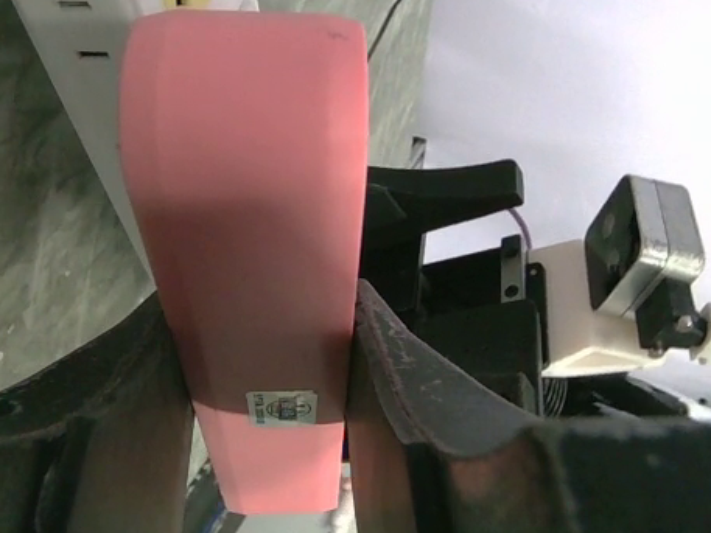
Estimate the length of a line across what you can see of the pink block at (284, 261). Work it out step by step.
Physical size ~ 3.0 cm
Edge pixels: (150, 261), (357, 261)
Size in pixels = 357 - 150 = 207 px
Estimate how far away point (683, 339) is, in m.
0.227
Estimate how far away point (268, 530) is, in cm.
59.0
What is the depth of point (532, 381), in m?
0.232
